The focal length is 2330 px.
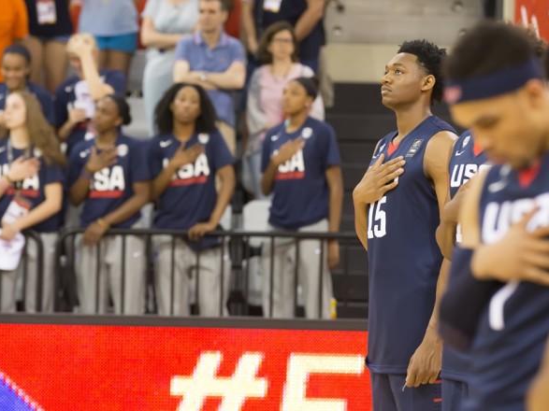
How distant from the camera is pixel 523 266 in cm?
584

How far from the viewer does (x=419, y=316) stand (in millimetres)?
10492

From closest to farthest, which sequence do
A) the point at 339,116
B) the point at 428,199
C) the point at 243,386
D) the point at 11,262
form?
the point at 428,199, the point at 243,386, the point at 11,262, the point at 339,116

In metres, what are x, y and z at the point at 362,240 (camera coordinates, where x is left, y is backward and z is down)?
(-0.43, -11.30, 0.17)

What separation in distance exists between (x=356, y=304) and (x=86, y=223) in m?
2.33

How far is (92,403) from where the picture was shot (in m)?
14.5

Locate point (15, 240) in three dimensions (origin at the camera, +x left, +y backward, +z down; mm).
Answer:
(1906, -17109, 258)

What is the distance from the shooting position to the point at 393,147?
424 inches

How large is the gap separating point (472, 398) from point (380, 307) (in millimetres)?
4107

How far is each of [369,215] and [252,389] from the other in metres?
3.85

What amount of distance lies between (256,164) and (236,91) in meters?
1.94

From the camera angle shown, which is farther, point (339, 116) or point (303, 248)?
point (339, 116)

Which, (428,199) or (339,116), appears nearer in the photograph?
(428,199)

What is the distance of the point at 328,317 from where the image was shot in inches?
679

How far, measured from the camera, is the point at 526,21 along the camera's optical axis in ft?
56.8

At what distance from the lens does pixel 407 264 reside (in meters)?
10.5

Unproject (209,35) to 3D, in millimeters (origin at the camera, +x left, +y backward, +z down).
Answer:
(555, -19719, -1440)

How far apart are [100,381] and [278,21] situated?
284 inches

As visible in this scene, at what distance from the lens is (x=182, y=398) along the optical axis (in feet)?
47.2

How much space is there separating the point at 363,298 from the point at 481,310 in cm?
1213

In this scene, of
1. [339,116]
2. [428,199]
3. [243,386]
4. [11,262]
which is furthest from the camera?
[339,116]

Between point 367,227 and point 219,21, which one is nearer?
point 367,227

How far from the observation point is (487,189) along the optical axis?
21.2ft
